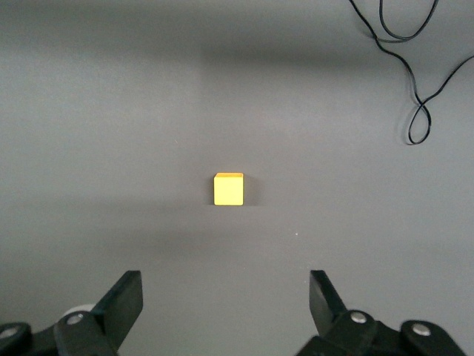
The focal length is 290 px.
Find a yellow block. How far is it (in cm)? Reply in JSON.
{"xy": [227, 183], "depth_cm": 49.4}
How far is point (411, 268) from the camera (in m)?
0.58
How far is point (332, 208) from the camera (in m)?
0.56
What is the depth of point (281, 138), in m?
0.54
